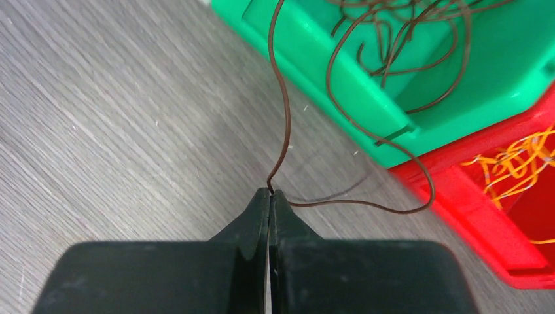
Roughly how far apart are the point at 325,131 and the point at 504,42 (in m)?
0.095

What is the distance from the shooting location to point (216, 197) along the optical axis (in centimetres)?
16.9

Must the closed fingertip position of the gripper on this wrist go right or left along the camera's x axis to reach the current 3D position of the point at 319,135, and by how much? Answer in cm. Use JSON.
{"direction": "right", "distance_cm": 3.1}

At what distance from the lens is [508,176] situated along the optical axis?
0.600 feet

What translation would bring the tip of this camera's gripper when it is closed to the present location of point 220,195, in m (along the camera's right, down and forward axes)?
(-0.029, 0.003, 0.020)

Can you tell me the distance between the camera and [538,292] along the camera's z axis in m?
0.219

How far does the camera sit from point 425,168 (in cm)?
13.9

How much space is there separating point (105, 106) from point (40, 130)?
0.035 metres

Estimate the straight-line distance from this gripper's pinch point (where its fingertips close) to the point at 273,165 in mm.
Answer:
27

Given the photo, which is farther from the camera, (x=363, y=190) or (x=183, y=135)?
(x=363, y=190)

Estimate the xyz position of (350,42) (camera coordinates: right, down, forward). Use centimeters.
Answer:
(4.5, -7.0, 16.7)

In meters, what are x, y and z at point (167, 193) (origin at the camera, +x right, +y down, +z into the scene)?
(-0.062, 0.019, 0.164)

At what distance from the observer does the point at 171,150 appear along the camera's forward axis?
161mm

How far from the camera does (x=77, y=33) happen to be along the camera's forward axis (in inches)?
5.73

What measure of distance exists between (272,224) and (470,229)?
0.128 m

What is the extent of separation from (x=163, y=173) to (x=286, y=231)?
0.101 metres

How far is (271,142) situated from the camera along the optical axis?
6.68 inches

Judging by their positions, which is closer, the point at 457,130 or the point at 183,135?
the point at 457,130

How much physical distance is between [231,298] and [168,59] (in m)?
0.148

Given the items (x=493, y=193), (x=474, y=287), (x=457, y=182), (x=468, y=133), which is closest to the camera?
(x=468, y=133)

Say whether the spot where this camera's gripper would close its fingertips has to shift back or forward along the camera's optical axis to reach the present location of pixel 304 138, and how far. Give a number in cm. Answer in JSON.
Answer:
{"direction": "forward", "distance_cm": 2.3}

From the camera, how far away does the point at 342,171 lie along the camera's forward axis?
0.589 feet

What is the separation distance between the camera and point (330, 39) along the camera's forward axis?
0.400 feet

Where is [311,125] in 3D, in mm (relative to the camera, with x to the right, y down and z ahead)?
(23, -21, 172)

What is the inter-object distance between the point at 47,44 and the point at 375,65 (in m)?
0.180

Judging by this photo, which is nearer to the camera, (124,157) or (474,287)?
(124,157)

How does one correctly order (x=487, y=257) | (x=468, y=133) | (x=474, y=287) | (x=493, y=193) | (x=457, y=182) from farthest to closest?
(x=474, y=287), (x=493, y=193), (x=487, y=257), (x=457, y=182), (x=468, y=133)
